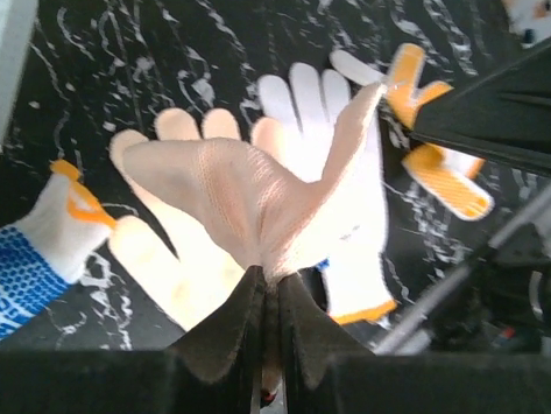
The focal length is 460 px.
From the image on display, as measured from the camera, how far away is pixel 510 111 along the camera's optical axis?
192mm

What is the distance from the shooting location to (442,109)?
201mm

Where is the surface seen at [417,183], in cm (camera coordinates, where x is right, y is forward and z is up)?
(14.0, 45.1, 2.3)

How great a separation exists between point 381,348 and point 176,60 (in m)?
0.297

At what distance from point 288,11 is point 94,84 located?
0.611ft

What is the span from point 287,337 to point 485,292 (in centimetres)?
41.9

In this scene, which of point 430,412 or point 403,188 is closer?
point 430,412

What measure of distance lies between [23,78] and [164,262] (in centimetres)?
15.5

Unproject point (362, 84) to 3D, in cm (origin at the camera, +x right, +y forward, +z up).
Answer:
(8.2, 43.0, 11.4)

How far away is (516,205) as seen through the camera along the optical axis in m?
0.516

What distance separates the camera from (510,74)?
7.54 inches

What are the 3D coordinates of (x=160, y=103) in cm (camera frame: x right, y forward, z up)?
(-8.6, 34.4, 7.8)

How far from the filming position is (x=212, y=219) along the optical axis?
0.154 m

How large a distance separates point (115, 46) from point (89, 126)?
2.57 inches

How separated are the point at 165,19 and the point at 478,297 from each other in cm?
38.4

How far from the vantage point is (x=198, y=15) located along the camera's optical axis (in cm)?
36.9

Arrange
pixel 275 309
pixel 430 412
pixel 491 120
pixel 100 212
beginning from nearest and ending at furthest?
1. pixel 430 412
2. pixel 275 309
3. pixel 491 120
4. pixel 100 212

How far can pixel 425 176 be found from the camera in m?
0.424

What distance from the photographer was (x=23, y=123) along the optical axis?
0.299 m

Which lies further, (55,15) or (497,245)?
(497,245)

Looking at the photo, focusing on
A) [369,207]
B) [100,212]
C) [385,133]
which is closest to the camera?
[100,212]

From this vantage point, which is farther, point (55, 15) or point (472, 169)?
point (472, 169)

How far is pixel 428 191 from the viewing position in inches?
17.92
